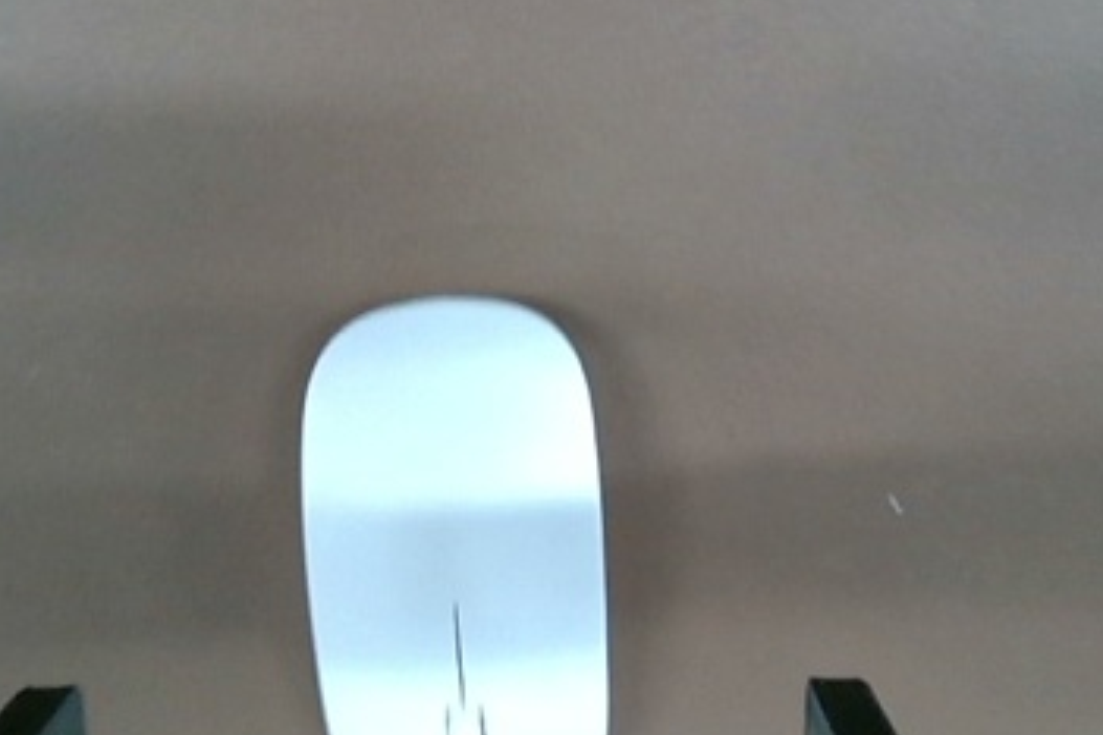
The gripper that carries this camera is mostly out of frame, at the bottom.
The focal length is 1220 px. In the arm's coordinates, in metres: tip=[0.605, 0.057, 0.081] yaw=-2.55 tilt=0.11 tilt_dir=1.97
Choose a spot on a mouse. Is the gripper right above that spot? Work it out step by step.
Mouse: pixel (450, 563)
Where the gripper would land: (486, 473)
Error right in the image ≈ -0.008 m
Error up in the image ≈ -0.020 m
Image right, in the arm's axes = (cos(yaw), sin(yaw)) = (cos(-2.55), sin(-2.55)) = (-0.830, -0.558)
Image up, in the arm's axes = (-sin(yaw), cos(yaw)) = (0.558, -0.830)
Move = error right × image right + error up × image up = -0.008 × (-0.830, -0.558) + (-0.020) × (0.558, -0.830) = (-0.005, 0.021) m
Goal = tip + move = (0.605, 0.057) + (-0.005, 0.021) = (0.600, 0.078) m
Distance to move = √((-0.005)² + 0.021²) = 0.022 m
Lined up (within 0.02 m)? 0.022 ≥ 0.02, so no
